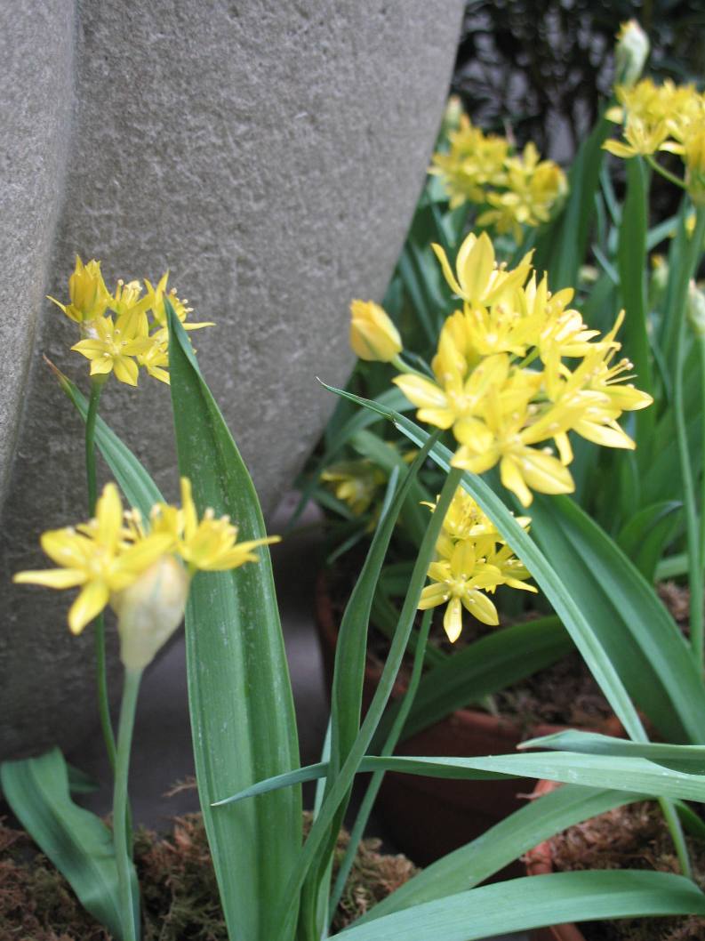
**Less than 0.7 m between the lens and the green leaf at (538, 572)? Answer yes or no.**
Yes

**In this picture, how far from the camera is the yellow flower cluster at (520, 374)? Roughly is fine.**
Around 0.29 m

**How far off is the terracotta pot at (443, 800) from whoever took this picture? Roughly is fine.**
Around 0.52 m

